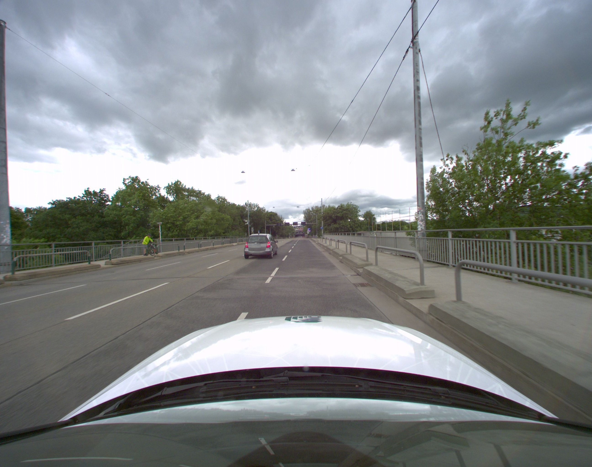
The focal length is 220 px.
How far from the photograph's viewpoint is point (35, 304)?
205 inches

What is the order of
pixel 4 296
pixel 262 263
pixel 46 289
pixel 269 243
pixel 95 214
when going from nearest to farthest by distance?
pixel 4 296
pixel 46 289
pixel 262 263
pixel 269 243
pixel 95 214

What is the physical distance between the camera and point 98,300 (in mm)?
5430

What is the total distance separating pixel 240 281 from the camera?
7.23 meters

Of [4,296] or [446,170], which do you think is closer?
[4,296]

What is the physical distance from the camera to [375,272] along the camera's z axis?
6581 mm

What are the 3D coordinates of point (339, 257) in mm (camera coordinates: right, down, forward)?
(2235, 1434, 12519)

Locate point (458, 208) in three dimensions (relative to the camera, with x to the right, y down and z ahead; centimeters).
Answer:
(720, -108, 1008)

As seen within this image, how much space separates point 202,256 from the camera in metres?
17.3

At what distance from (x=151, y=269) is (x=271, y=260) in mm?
5844

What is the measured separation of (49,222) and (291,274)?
45874 millimetres

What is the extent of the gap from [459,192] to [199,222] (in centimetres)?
3337

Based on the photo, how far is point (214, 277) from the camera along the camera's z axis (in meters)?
7.84

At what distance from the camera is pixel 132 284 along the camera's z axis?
721 cm

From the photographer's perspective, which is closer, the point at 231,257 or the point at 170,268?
the point at 170,268

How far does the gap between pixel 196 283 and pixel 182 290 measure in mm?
817

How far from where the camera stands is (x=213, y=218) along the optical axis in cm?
3939

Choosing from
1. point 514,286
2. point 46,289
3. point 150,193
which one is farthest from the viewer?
point 150,193

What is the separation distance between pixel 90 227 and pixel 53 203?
6.87 meters

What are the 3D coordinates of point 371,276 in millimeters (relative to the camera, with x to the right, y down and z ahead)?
(2193, 1355, 6838)

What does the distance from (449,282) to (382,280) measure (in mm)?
1633

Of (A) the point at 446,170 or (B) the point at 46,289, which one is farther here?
(A) the point at 446,170

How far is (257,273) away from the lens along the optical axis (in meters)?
8.78
